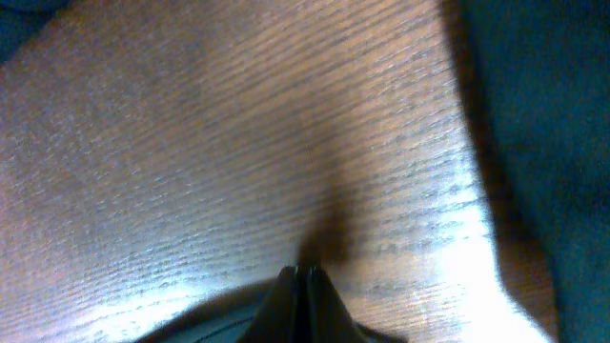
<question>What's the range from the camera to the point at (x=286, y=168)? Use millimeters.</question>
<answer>Roughly 90 millimeters from the viewpoint.</answer>
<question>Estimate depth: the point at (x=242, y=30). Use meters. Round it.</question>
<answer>Around 0.08 meters.</answer>
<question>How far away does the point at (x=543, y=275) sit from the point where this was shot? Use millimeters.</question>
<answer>About 83 millimeters from the camera.</answer>
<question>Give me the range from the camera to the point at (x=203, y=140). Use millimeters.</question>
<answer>Maybe 93 millimeters.</answer>
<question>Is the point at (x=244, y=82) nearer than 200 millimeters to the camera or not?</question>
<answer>yes</answer>
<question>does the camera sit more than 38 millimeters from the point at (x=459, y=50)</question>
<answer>yes</answer>
